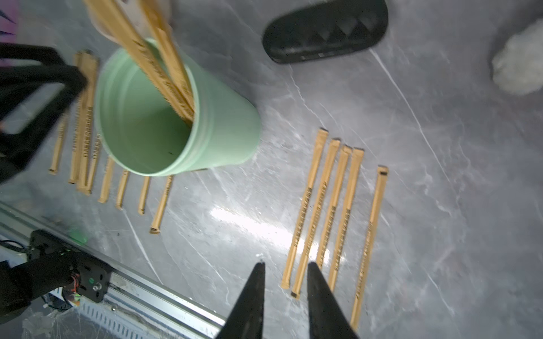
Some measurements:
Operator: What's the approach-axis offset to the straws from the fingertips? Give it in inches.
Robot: Approximately 6.3 inches.
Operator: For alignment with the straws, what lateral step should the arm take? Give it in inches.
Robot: Right 3.8 inches.
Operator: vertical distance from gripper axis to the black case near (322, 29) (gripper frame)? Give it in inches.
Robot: Up 4.9 inches.
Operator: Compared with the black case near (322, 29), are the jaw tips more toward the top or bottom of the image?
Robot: Bottom.
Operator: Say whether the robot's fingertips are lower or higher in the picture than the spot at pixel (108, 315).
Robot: Higher.
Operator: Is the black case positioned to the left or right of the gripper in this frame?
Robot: Right.
